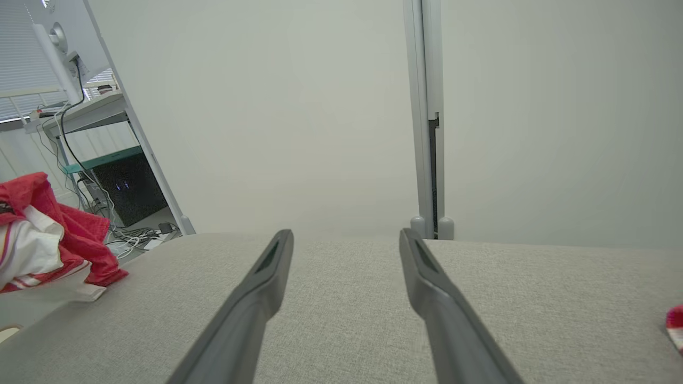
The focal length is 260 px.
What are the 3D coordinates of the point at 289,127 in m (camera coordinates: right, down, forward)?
(-0.145, -0.247, 0.743)

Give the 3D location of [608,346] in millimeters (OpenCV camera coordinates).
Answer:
(203, 101, 188)

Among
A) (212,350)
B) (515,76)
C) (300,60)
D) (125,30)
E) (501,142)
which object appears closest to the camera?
(212,350)

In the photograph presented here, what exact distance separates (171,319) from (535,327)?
15.04 inches

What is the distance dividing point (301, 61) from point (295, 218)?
0.469 metres

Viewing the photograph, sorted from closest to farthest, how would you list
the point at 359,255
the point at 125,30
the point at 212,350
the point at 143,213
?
the point at 212,350 → the point at 359,255 → the point at 125,30 → the point at 143,213

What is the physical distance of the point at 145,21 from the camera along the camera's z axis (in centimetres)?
75.5

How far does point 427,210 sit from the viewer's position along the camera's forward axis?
70.8cm

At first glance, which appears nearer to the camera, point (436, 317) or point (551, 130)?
point (436, 317)

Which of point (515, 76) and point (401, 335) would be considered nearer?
point (401, 335)

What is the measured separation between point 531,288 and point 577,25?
49.1cm

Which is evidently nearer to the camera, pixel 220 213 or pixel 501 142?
pixel 501 142

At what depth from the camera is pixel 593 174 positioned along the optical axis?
520 mm

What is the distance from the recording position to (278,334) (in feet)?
0.846

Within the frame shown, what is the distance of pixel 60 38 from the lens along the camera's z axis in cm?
123.4

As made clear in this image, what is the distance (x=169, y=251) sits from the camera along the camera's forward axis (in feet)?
1.714

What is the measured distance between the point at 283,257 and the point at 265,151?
78.3cm

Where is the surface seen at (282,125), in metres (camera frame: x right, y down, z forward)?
(-0.168, -0.253, 0.749)

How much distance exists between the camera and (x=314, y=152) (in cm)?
75.1

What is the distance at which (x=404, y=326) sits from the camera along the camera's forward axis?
0.240 m

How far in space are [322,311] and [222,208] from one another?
2.842 feet

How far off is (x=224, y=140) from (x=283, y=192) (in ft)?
0.831

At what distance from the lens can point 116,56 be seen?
85.8 cm
